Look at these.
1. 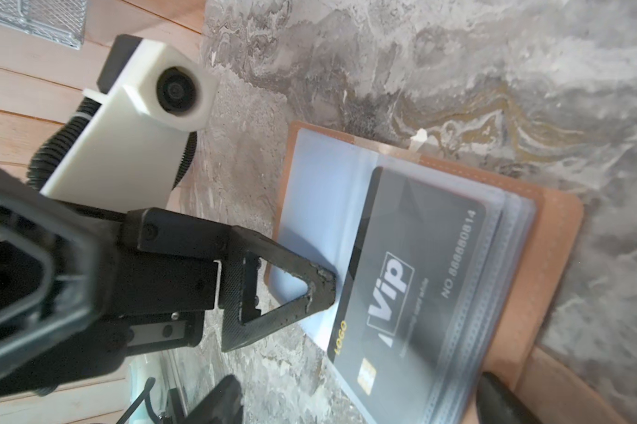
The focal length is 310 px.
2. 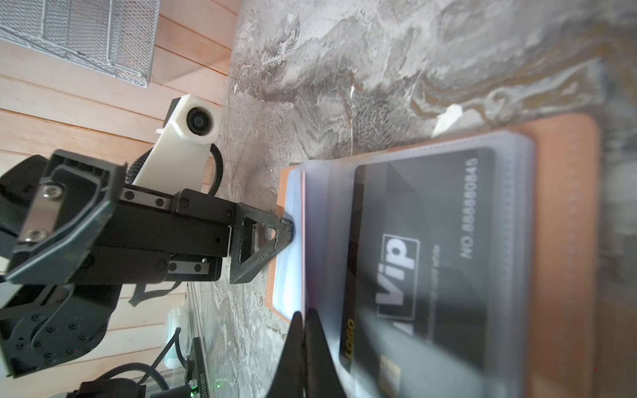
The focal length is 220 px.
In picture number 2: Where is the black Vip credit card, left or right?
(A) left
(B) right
(B) right
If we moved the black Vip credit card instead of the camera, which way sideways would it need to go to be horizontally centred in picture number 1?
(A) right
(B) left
(B) left
